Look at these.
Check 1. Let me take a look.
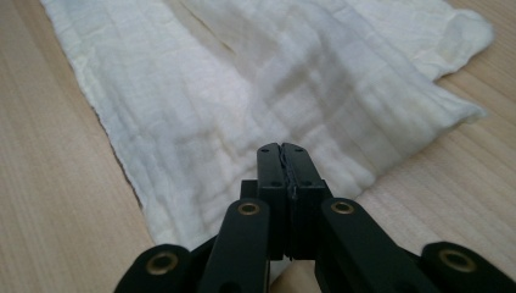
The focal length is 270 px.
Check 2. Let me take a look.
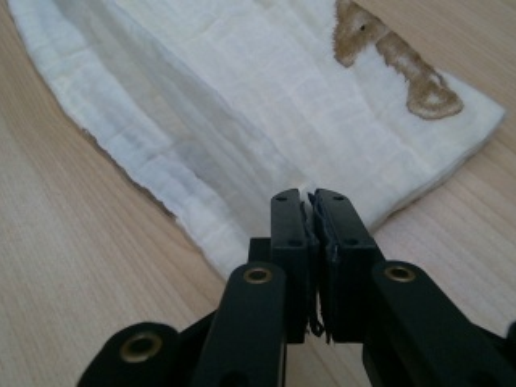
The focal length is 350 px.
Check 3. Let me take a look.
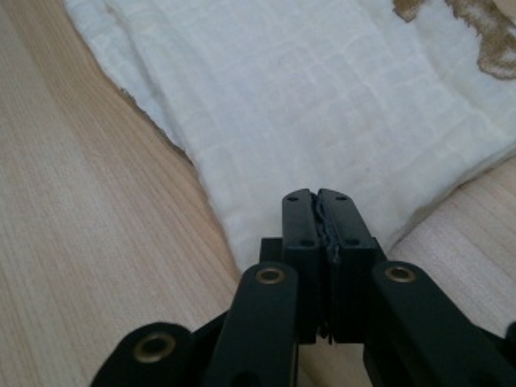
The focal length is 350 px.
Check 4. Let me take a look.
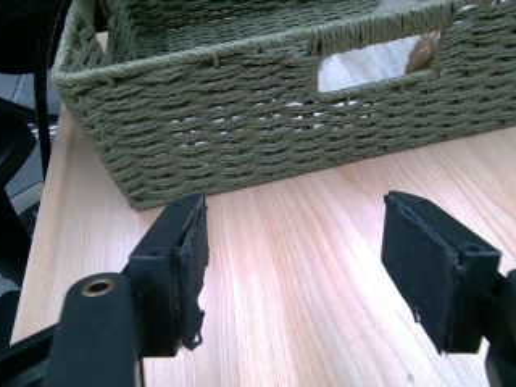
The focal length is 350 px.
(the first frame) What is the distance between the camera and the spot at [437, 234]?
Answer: about 4.0 inches
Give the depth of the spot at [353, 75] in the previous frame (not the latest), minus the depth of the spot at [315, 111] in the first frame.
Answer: 1.4 inches
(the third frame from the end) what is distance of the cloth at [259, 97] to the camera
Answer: about 6.3 inches
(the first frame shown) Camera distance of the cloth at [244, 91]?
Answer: about 4.8 inches
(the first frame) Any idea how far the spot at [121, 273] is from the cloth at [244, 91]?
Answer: about 3.5 inches
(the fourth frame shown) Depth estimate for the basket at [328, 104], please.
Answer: about 9.3 inches
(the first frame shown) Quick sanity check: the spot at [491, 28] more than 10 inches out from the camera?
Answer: nope
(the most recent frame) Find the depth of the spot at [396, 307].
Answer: about 8.5 inches
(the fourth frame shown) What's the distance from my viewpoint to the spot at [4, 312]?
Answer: about 12.6 inches
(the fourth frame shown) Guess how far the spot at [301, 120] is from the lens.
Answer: about 9.5 inches
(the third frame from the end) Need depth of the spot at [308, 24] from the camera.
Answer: about 7.0 inches
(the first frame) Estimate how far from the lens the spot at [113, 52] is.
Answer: about 5.8 inches
